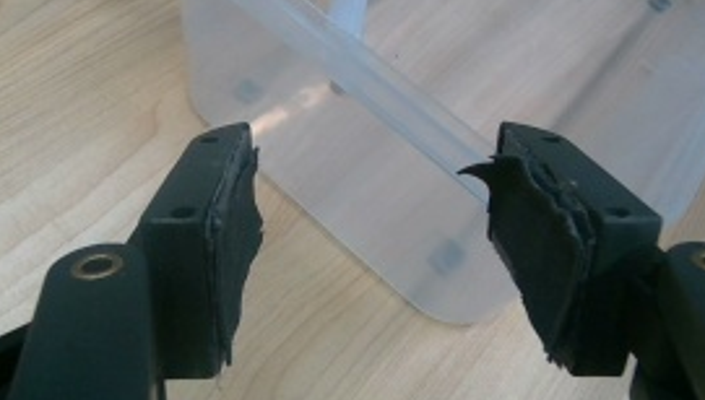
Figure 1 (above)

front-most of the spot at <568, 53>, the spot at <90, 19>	the spot at <90, 19>
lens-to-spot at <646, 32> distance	0.35 meters
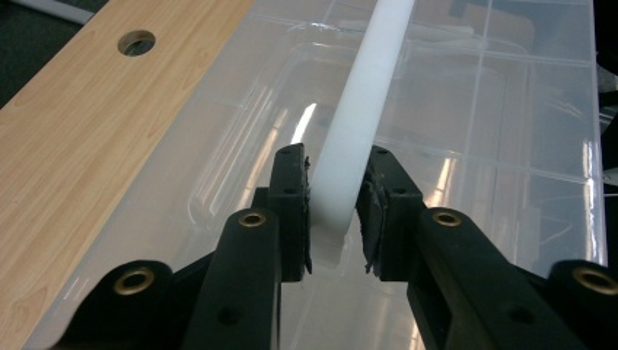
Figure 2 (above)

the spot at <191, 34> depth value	0.43 meters
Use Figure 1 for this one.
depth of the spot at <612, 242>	0.08 meters
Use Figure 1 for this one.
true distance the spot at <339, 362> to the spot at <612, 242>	0.15 meters
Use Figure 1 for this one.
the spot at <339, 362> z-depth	0.21 meters
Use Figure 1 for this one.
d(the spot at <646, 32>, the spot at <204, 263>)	0.35 meters
